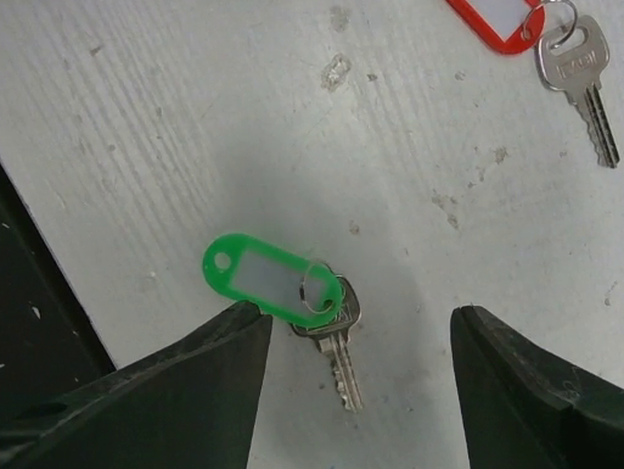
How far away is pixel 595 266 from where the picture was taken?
0.187 m

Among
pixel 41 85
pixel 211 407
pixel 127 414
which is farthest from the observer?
pixel 41 85

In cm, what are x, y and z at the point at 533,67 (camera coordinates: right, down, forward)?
(7.5, -5.7, 17.3)

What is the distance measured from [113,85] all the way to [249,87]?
1.65 inches

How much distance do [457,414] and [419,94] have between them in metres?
0.120

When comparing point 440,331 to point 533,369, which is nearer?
point 533,369

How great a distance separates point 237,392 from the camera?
0.118 m

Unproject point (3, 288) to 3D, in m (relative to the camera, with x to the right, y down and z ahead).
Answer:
(-0.100, 0.018, 0.182)

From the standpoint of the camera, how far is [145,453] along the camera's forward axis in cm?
7.0

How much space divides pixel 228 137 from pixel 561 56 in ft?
0.377

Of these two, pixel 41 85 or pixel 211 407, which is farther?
pixel 41 85

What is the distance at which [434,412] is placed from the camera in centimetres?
19.7

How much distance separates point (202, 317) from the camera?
187mm

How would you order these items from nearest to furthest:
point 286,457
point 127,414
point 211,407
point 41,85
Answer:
point 127,414 < point 211,407 < point 41,85 < point 286,457

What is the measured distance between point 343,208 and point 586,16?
10.4 cm

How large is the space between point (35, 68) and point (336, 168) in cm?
9.7

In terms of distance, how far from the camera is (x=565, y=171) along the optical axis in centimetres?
18.0

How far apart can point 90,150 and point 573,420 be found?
0.161 m

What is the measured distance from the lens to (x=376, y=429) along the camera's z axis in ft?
0.647

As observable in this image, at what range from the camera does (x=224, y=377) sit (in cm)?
10.6

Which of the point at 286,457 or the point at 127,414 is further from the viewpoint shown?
the point at 286,457

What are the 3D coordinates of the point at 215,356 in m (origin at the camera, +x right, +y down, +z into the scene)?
(-0.018, 0.023, 0.101)

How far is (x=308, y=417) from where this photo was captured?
195 mm
